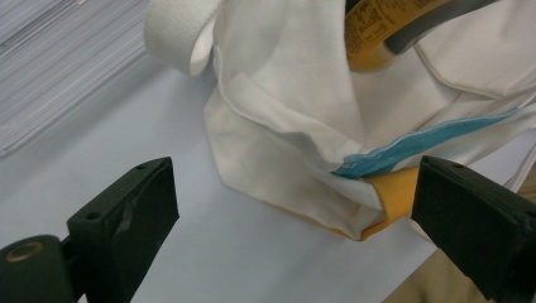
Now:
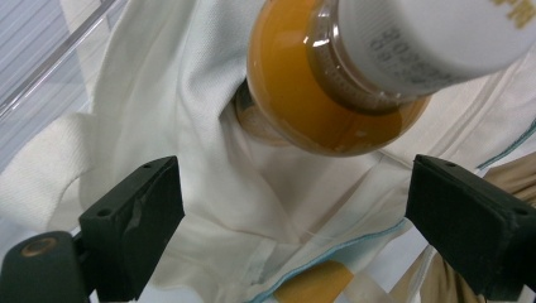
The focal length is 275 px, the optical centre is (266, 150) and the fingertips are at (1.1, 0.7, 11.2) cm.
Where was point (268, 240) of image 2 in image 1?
[354, 142]
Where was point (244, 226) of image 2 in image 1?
[336, 120]
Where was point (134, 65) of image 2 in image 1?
out of view
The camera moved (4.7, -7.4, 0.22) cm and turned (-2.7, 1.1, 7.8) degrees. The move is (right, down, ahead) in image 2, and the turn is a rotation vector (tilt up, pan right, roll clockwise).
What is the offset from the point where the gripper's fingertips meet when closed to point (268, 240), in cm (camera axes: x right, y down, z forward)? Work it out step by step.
In image 1: (354, 142)
Lens distortion: small
With the camera's turn undone = (354, 142) rotated by (2.7, -1.1, -7.8) degrees = (346, 118)
Disparity in y = 118 − 240 = -122 px
Pixels from centre = 118 − 150 = -32 px
Depth = (focal length × move down − pixels from centre × move ahead) / disparity = (275 × (-7.4) − (-32) × 0.22) / (-122) = (-2035 − (-7.04)) / (-122) = -2027.96 / (-122) = 16.6 cm
Right of the camera = (x − centre x) × depth / focal length = (268 − 266) × 16.6 / 275 = 0.1 cm
Down from the camera = (y − centre y) × depth / focal length = (240 − 150) × 16.6 / 275 = 5.4 cm
From the fingertips = (right, down, depth) − fingertips = (0.1, 5.4, 16.6) − (1.1, 0.7, 11.2) = (-1.0, 4.7, 5.4) cm
Between the fingers? no
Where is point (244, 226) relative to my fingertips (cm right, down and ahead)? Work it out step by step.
In image 1: (336, 120)
Lens distortion: small
With the camera's turn undone = (336, 120) rotated by (2.7, -1.1, -7.8) degrees = (325, 98)
Disparity in y = 98 − 226 = -128 px
Pixels from centre = 98 − 150 = -52 px
Depth = (focal length × move down − pixels from centre × move ahead) / disparity = (275 × (-7.4) − (-52) × 0.22) / (-128) = (-2035 − (-11.44)) / (-128) = -2023.56 / (-128) = 15.8 cm
Right of the camera = (x − centre x) × depth / focal length = (244 − 266) × 15.8 / 275 = -1.3 cm
Down from the camera = (y − centre y) × depth / focal length = (226 − 150) × 15.8 / 275 = 4.4 cm
From the fingertips = (right, down, depth) − fingertips = (-1.3, 4.4, 15.8) − (1.1, 0.7, 11.2) = (-2.4, 3.7, 4.6) cm
Between the fingers? no
